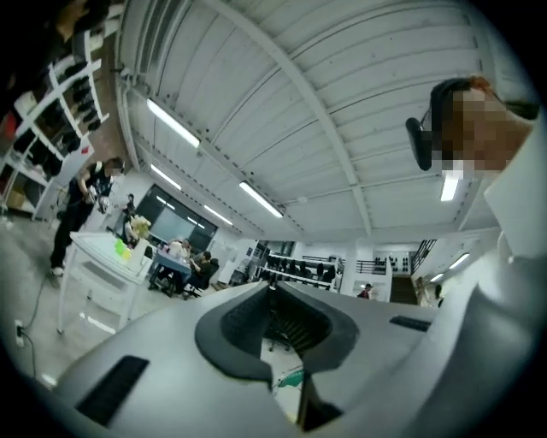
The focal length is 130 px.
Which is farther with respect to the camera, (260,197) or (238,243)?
(238,243)

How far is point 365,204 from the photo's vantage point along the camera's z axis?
6.544 feet

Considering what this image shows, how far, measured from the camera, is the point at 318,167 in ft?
6.279

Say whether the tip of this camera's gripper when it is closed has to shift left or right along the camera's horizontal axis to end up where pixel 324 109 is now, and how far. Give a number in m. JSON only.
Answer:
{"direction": "right", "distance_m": 0.532}

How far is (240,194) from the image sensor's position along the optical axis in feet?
11.273

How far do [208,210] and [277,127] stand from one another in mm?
4105

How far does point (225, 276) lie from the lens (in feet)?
16.830

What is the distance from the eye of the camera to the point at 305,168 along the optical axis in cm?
202.7

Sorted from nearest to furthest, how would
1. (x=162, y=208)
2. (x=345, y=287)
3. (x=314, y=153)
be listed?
(x=314, y=153) → (x=345, y=287) → (x=162, y=208)

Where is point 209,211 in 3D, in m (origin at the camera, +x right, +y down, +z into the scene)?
(-2.427, -0.282, 4.750)

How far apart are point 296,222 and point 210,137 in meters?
3.021

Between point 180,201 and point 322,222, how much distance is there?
5.074 metres

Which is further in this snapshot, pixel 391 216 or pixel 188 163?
pixel 188 163

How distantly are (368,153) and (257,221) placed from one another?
387.5 centimetres

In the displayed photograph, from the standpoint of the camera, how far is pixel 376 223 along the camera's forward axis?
2485mm

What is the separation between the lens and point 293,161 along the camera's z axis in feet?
6.524

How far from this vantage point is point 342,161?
4.736ft

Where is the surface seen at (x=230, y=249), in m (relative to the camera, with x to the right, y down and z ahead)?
(-1.817, 1.323, 5.395)

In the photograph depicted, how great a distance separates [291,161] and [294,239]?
10.317 feet

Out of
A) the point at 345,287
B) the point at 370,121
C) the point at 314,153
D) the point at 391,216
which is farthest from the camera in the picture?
the point at 345,287

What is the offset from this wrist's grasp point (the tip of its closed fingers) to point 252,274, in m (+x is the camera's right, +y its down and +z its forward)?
(-0.854, 2.330, 5.182)

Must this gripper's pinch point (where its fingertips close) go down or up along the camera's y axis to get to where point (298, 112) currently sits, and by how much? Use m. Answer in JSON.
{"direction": "up", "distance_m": 1.361}

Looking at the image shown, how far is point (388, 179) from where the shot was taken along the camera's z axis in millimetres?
1539

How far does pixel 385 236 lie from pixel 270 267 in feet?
9.928

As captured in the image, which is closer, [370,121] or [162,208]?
[370,121]

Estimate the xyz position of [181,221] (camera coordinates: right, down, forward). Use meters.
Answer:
(-3.710, 0.125, 4.680)

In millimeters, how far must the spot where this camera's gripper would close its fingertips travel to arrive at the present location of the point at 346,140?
1908
